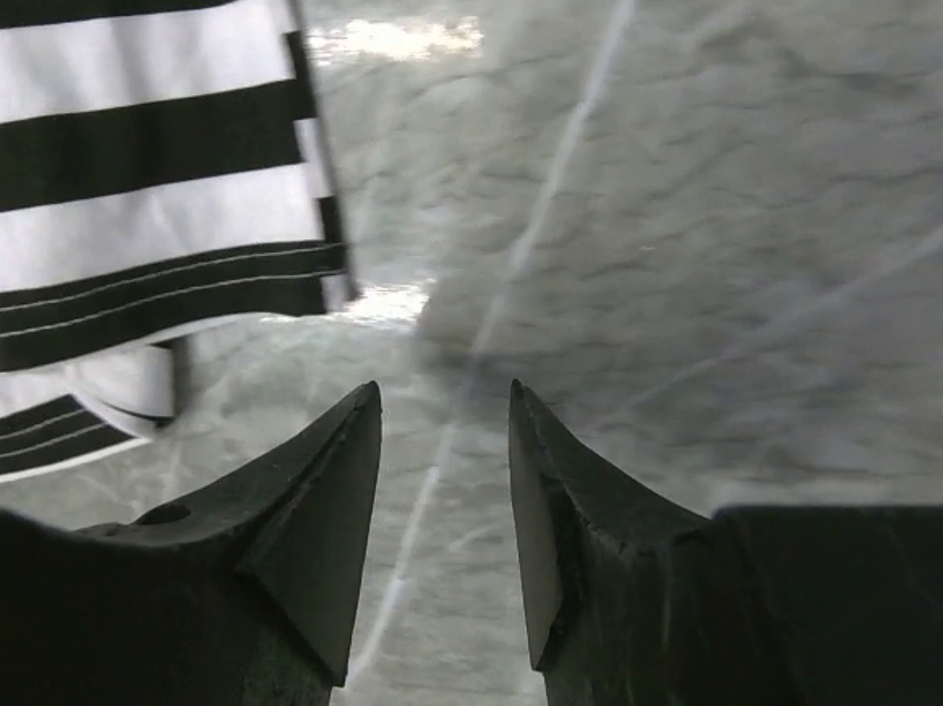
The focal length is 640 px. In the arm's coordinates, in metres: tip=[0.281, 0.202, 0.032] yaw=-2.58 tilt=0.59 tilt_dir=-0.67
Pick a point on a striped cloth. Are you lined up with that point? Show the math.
Striped cloth: at (133, 185)
Where the gripper would land: (461, 371)
Gap right in the picture ≈ -0.077 m
Gap up in the picture ≈ 0.048 m
Picture right, in the arm's axes = (cos(yaw), sin(yaw)) = (cos(-2.58), sin(-2.58)) = (-0.846, -0.533)
Picture up, in the arm's axes = (-sin(yaw), cos(yaw)) = (0.533, -0.846)
Move = gap right * picture right + gap up * picture up = -0.077 * (-0.846, -0.533) + 0.048 * (0.533, -0.846) = (0.091, 0.000) m
Target = tip + move = (0.281, 0.202) + (0.091, 0.000) = (0.372, 0.202) m
Length of the move = sqrt(0.091^2 + 0.000^2) = 0.091 m
Lined up (within 0.02 m)? 0.091 >= 0.02, so no
